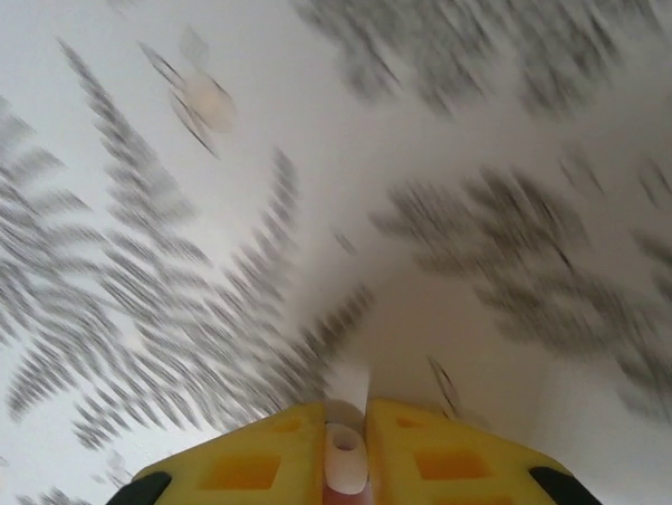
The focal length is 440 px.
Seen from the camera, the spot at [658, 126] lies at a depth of 2.4 inches.
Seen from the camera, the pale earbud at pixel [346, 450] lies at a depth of 3.4 inches.
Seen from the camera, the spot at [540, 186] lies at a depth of 2.7 inches.
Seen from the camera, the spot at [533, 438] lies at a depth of 3.3 inches.
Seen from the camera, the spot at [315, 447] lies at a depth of 2.9 inches.
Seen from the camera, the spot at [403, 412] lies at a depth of 3.3 inches.
